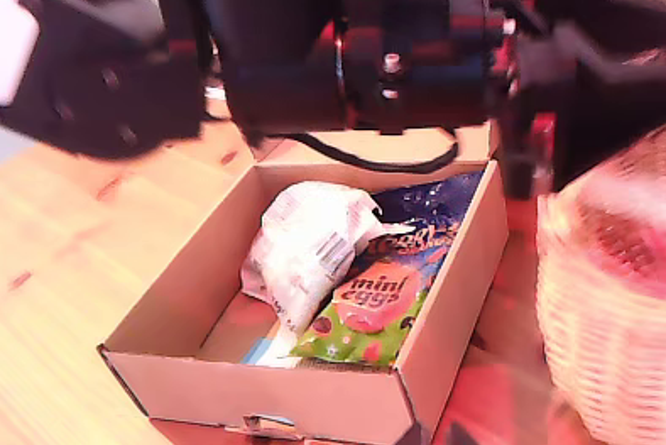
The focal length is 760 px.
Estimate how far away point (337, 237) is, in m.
0.497
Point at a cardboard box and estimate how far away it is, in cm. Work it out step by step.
Pixel: (188, 320)
Edge pixels: (157, 278), (480, 305)
Size in the image = sqrt((480 - 157)^2 + (305 - 278)^2) = 324 px
Actual size ≈ 21.0 cm
Distance from the camera = focal length * actual size / size in the image = 760 * 21.0 / 324 = 49.3 cm
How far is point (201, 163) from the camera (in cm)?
74.4
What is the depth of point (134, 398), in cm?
47.3
